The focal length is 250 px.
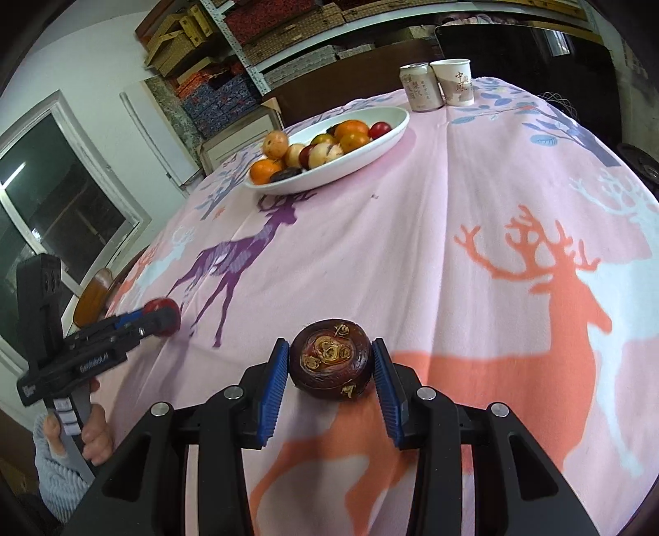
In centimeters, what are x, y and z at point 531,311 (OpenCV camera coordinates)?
(10.6, 1.6, 10.4)

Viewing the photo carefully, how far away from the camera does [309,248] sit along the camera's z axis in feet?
0.737

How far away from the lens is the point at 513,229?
0.137m

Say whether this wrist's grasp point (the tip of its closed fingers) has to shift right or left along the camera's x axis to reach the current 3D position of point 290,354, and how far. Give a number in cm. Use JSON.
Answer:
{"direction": "left", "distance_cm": 2.1}

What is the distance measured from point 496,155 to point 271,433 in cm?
28.0

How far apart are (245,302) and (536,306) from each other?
0.711ft

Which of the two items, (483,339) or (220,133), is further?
(220,133)

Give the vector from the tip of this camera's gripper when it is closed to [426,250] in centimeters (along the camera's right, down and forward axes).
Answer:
(6.4, -5.7, 3.4)

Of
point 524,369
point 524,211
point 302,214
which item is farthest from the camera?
point 302,214

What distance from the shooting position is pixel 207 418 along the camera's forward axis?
62mm

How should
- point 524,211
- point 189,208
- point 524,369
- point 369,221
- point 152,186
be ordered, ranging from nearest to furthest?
point 524,369, point 524,211, point 369,221, point 189,208, point 152,186

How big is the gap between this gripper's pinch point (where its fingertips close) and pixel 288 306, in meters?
0.070

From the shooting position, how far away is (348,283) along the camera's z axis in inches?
7.01

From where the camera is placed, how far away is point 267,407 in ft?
0.248

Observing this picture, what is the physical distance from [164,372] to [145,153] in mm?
1533

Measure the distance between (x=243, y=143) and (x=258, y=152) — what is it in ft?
2.902

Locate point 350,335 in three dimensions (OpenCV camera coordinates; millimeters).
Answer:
(9, 25, 115)

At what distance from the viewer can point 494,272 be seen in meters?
0.129

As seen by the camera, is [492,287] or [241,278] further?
[241,278]

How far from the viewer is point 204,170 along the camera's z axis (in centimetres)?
140.7

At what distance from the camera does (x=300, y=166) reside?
331mm

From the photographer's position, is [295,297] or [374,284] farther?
[295,297]

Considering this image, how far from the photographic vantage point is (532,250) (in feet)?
0.402

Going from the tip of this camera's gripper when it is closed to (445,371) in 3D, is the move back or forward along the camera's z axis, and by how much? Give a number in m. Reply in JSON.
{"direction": "back", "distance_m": 0.020}

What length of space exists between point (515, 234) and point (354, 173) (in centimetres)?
19.9

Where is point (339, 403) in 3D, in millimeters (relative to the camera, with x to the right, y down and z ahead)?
(4, 64, 122)

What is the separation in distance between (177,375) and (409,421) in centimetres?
20.9
